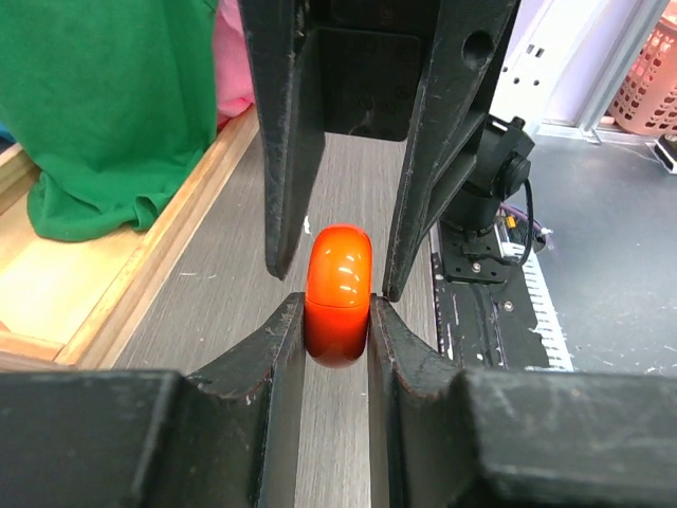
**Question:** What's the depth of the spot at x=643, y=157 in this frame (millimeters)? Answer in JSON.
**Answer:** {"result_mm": 678}

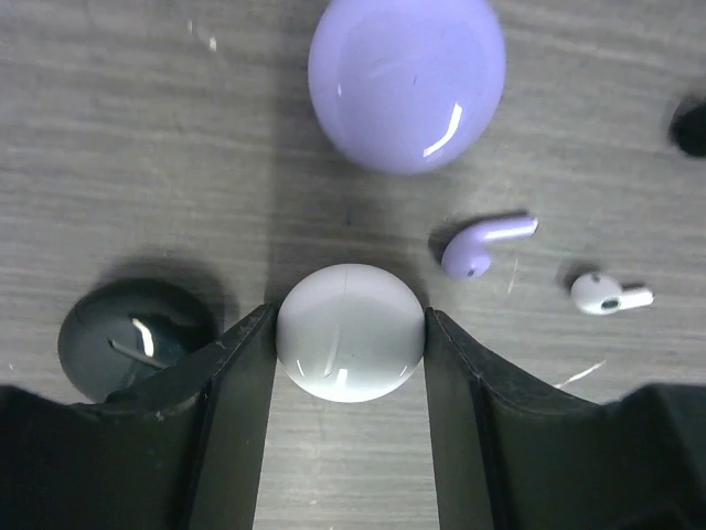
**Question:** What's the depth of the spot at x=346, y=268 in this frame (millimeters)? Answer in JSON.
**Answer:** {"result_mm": 136}

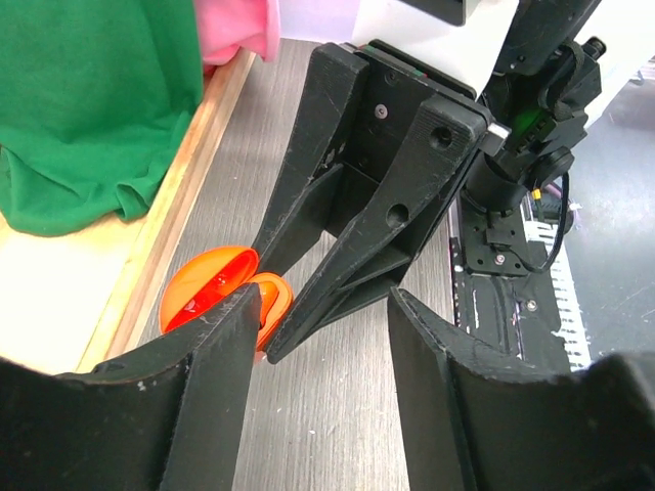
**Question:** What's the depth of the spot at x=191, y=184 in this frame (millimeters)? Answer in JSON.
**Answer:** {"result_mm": 414}

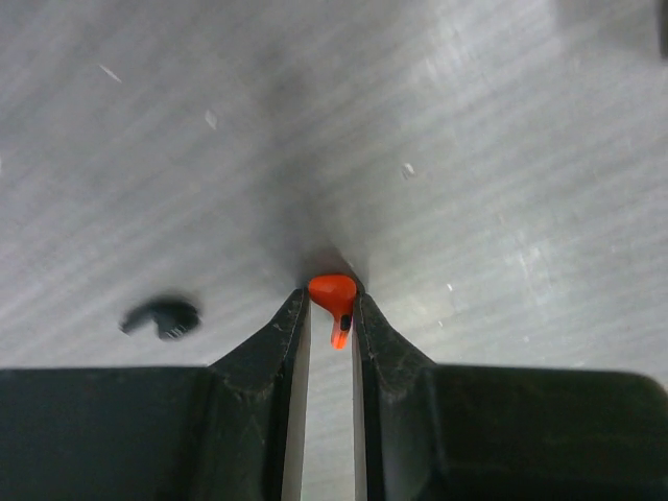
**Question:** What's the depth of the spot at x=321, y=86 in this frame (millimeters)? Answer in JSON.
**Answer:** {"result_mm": 97}

